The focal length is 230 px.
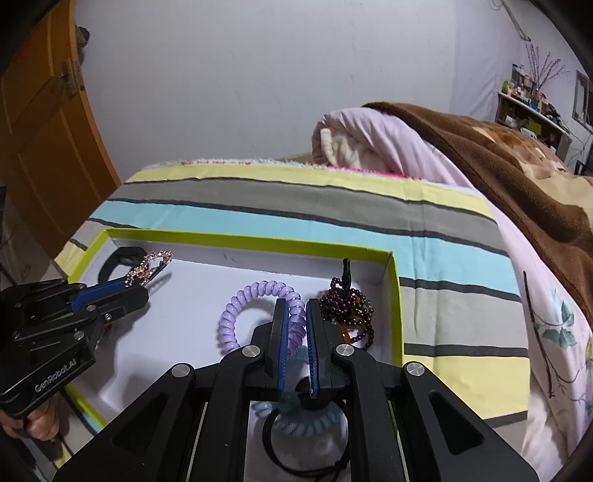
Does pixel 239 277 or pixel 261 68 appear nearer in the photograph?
pixel 239 277

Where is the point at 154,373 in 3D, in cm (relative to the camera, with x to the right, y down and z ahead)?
(-9.6, 8.5, 11.7)

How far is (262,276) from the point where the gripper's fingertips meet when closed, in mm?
48

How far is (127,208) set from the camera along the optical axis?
0.265 meters

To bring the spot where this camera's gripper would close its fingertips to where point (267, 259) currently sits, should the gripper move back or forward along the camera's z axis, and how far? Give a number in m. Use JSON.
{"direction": "forward", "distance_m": 0.032}

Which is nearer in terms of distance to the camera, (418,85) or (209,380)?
(209,380)

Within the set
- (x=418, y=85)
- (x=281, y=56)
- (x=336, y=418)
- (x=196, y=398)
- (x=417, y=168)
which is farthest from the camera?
(x=418, y=85)

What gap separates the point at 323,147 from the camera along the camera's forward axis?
50.5cm

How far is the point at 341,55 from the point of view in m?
0.821

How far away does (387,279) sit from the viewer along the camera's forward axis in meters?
0.132

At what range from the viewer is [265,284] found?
0.455 feet

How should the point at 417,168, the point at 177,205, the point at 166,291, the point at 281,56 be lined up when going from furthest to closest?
the point at 281,56, the point at 417,168, the point at 177,205, the point at 166,291

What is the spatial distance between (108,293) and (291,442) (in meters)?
0.146

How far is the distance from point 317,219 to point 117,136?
1.306m

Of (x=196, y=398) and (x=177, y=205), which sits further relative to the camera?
(x=177, y=205)

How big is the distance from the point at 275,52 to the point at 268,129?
0.422 metres

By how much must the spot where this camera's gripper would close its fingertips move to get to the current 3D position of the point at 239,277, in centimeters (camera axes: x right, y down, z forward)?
(-4.3, -1.5, 3.9)

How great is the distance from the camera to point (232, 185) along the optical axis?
25.8 centimetres

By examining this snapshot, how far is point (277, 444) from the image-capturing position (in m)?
0.088

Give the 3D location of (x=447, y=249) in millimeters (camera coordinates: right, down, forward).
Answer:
(131, 1, 164)

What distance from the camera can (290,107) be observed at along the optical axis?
1003 millimetres

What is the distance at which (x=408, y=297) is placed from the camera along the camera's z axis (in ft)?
0.474

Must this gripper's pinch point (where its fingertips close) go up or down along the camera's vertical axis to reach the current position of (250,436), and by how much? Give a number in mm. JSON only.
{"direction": "down", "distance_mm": 67}

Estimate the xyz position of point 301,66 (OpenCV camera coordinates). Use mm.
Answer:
(31, -883, 846)

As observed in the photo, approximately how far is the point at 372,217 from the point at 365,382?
0.544 ft

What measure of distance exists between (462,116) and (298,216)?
694mm

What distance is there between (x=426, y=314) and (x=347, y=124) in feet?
1.481
